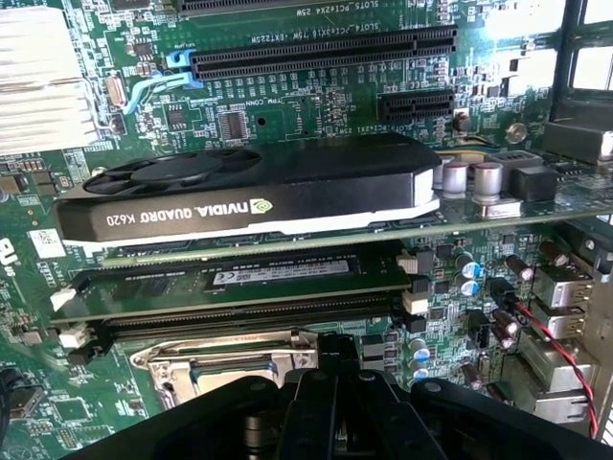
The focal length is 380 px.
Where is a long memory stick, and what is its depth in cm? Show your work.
Location: (238, 278)
Edge pixels: (72, 297), (396, 265)
Size in pixels = sqrt((396 - 72)**2 + (297 - 265)**2) = 326 px
Real size ~ 13.0 cm
Distance = focal length * real size / size in pixels = 380 * 13.0 / 326 = 15.2 cm
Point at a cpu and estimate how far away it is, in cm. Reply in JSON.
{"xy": [235, 368], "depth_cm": 18.6}
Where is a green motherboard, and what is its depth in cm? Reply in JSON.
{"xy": [498, 87], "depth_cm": 14.1}
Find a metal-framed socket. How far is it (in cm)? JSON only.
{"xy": [171, 356], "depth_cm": 18.3}
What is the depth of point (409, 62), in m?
0.136
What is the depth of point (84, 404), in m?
0.199
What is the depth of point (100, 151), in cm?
14.6
